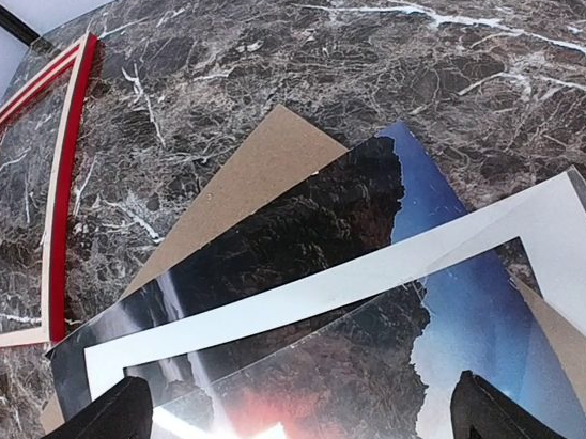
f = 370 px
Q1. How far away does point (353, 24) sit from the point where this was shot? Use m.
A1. 0.286 m

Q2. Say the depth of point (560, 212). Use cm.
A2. 18.2 cm

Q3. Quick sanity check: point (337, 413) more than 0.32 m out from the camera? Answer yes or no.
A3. no

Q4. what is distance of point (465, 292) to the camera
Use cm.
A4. 19.4 cm

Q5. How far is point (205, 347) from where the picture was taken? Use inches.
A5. 9.6 in

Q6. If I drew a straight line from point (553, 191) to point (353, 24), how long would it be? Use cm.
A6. 21.3 cm

